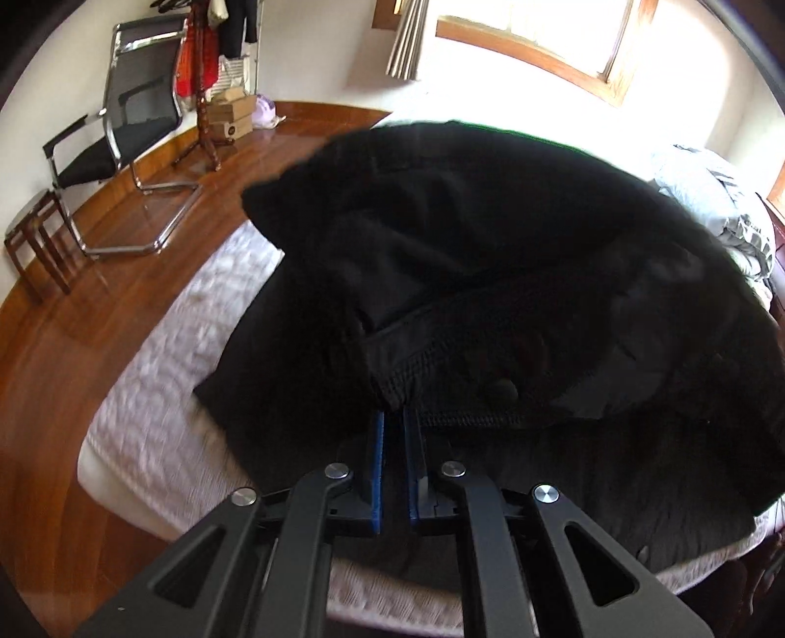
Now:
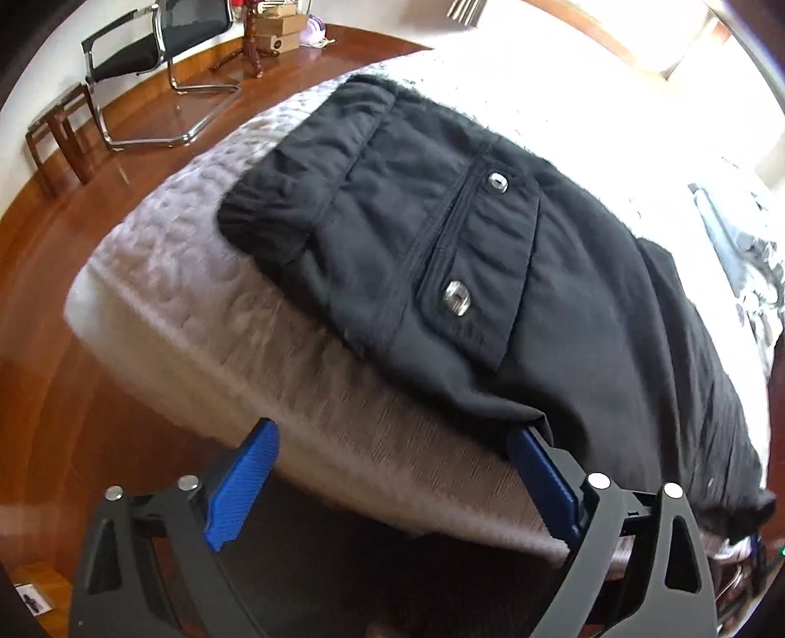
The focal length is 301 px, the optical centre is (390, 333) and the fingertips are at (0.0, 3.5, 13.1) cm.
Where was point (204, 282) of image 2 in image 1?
[188, 486]
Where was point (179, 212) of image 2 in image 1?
[150, 415]
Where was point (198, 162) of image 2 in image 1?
[156, 346]
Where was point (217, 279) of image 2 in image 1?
[197, 483]
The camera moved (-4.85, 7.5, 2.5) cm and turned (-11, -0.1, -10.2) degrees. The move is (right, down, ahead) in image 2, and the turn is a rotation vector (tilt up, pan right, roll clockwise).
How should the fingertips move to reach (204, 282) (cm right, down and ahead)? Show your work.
Match in image 1: (188, 486)
Lens distortion: too large to triangulate
Depth by eye ≈ 14.0 cm
Right of the camera ≈ -10.1 cm
Down from the camera ≈ -2.8 cm
Offset = (right, down, depth) - fingertips = (-10.1, -2.8, 14.0) - (0.0, 3.5, 13.1) = (-10.1, -6.3, 0.9) cm
Between the fingers? no
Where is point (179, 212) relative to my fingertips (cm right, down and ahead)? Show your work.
Match in image 1: (150, 415)
Lens distortion: too large to triangulate
Depth by eye ≈ 14.8 cm
Right of the camera ≈ -13.7 cm
Down from the camera ≈ -7.9 cm
Offset = (right, down, depth) - fingertips = (-13.7, -7.9, 14.8) - (0.0, 3.5, 13.1) = (-13.7, -11.4, 1.7) cm
Between the fingers? no
